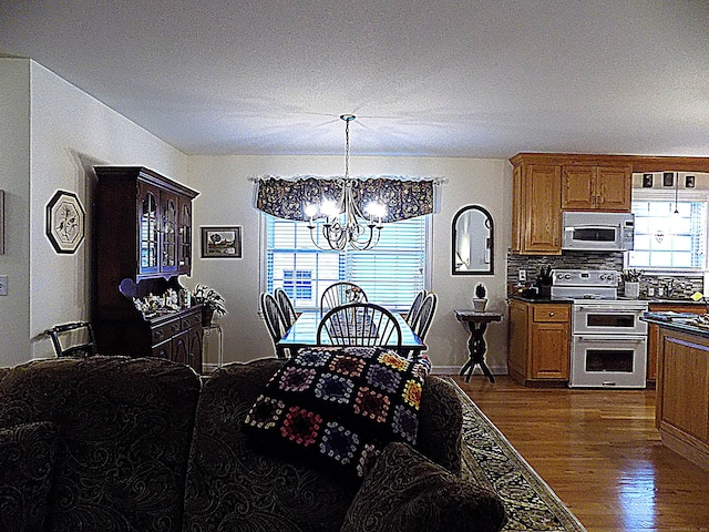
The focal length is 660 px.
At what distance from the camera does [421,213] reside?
741 centimetres

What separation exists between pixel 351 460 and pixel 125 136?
4.41 meters

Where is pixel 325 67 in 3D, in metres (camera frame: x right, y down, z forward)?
(-0.18, -1.19, 3.93)

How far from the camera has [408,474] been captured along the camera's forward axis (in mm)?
1651

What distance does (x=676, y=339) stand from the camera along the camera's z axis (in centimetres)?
452

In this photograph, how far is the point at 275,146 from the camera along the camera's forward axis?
686 centimetres

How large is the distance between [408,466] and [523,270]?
6037mm

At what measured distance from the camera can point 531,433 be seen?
500 cm

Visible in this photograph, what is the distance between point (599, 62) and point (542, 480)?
8.11ft

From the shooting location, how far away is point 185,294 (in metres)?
6.15

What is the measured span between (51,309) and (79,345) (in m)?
0.41

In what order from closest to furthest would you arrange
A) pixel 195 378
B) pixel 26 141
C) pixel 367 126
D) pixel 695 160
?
1. pixel 195 378
2. pixel 26 141
3. pixel 367 126
4. pixel 695 160

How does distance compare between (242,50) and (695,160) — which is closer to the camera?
(242,50)

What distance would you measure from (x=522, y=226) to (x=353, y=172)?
1.96 meters

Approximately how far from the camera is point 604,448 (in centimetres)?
467

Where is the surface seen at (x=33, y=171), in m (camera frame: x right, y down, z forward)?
(-1.91, -0.56, 3.90)

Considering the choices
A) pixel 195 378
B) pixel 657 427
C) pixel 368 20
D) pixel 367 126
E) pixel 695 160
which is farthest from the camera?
pixel 695 160

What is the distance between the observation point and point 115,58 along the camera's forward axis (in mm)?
3812

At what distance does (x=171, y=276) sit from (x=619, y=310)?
4.44 m

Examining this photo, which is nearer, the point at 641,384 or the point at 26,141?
the point at 26,141

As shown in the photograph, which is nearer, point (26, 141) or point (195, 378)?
point (195, 378)

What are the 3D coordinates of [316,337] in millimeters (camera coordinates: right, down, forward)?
(-267, 499, 4582)

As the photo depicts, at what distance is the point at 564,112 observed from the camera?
16.5 ft
